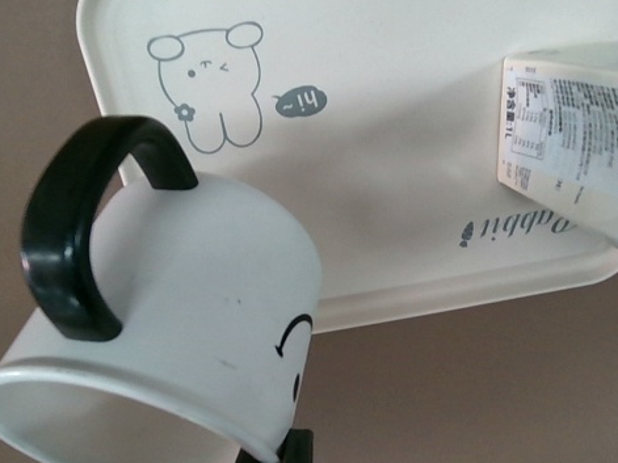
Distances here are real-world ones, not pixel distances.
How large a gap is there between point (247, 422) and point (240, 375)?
0.011 meters

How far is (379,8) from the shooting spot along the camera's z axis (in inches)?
10.53

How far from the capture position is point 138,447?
173 millimetres

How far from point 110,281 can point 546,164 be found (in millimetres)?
219

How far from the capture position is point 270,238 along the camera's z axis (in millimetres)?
157

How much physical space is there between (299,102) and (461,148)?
9.7 centimetres

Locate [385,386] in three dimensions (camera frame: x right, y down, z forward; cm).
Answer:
(5.4, 11.0, 35.3)

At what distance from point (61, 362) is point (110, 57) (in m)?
0.198

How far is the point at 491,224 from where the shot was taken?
0.316 metres

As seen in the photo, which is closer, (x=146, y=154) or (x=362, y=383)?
(x=146, y=154)

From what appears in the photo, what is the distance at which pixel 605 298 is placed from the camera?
0.343 meters

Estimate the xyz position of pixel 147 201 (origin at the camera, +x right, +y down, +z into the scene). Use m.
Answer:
(-0.048, -0.009, 0.152)

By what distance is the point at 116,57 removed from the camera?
264 mm

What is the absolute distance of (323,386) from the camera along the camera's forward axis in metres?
0.347

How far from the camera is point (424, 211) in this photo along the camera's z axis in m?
0.309

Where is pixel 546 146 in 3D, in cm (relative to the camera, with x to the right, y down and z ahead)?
(11.9, -4.3, 25.7)

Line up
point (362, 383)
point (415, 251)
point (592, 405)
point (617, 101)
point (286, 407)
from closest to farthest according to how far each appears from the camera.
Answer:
point (286, 407), point (617, 101), point (415, 251), point (362, 383), point (592, 405)

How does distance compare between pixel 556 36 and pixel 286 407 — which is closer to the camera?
pixel 286 407

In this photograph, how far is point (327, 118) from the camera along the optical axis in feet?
0.933

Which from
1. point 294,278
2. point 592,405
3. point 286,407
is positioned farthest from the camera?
point 592,405

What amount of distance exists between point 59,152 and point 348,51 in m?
0.193
